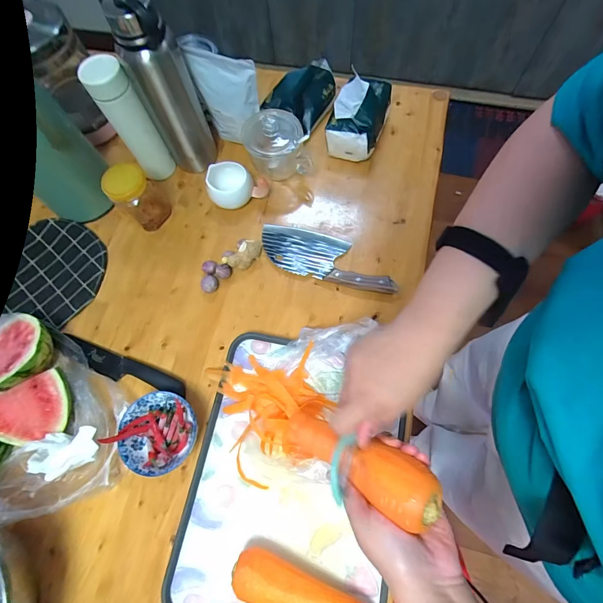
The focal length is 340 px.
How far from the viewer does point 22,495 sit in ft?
1.613

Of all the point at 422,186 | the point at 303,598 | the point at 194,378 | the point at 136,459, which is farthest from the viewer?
the point at 422,186

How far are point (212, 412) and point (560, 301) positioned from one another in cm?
45.9

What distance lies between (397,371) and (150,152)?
59.8cm

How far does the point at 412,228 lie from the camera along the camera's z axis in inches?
24.46

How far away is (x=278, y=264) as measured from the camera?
0.612 m

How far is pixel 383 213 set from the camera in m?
0.636

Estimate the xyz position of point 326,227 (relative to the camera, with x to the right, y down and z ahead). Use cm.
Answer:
(4.6, -13.6, 63.7)

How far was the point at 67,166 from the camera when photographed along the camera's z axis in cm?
60.0

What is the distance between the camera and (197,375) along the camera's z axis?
55.6 centimetres

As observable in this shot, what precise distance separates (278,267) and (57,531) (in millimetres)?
509

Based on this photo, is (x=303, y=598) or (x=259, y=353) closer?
(x=303, y=598)

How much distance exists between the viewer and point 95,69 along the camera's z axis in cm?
50.9

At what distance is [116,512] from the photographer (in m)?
0.499

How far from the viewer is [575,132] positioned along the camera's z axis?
274 mm

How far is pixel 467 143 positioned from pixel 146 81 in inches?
55.84

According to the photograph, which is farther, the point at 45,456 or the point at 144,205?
the point at 144,205

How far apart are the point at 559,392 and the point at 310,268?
0.409 m

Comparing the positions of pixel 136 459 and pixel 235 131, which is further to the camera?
pixel 235 131

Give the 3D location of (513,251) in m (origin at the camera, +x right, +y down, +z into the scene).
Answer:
(0.193, -0.046, 0.312)

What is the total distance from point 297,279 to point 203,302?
168mm

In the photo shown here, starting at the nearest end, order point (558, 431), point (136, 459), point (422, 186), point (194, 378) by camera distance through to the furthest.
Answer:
point (558, 431) → point (136, 459) → point (194, 378) → point (422, 186)

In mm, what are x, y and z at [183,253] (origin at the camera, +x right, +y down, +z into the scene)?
(-219, -89, 637)
